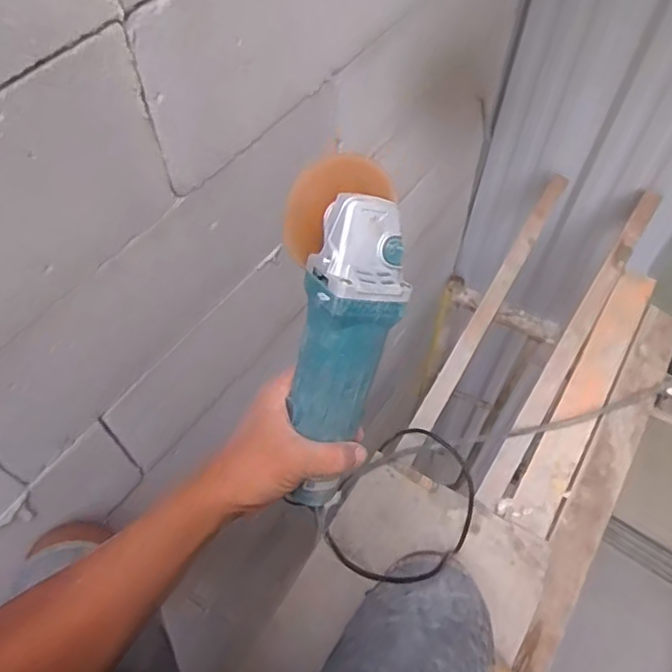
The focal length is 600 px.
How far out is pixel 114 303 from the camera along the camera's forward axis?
64.9 centimetres

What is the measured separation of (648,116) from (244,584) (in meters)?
1.538

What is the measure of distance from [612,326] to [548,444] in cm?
28.5

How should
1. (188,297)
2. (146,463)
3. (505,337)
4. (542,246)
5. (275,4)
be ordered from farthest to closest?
(505,337), (542,246), (146,463), (188,297), (275,4)

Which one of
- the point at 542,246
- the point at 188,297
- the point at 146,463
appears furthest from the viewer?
the point at 542,246

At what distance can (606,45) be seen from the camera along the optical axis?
118.5 centimetres

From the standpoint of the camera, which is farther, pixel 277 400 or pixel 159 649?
pixel 159 649

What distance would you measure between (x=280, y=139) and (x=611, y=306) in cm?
74.2

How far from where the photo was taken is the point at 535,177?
1.491 meters

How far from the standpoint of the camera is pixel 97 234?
22.57 inches

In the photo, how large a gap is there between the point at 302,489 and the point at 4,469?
1.175 feet

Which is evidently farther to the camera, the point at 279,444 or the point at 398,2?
the point at 398,2

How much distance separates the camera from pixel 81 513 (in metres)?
0.815

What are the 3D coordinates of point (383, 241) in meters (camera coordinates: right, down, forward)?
(0.034, -0.069, 0.433)

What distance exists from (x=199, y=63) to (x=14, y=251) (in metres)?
0.245

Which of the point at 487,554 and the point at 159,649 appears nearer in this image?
the point at 159,649

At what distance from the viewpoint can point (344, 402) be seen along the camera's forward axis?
459 millimetres

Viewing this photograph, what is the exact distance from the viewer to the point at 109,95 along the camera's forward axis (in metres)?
0.505

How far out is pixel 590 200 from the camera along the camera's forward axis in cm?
142.5

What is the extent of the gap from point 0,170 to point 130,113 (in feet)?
0.414

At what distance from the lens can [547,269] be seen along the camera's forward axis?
1.630 metres

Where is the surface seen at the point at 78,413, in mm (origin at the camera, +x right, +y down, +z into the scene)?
(-300, 90, 695)

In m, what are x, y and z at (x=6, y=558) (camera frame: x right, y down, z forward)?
(-0.397, 0.268, 0.718)
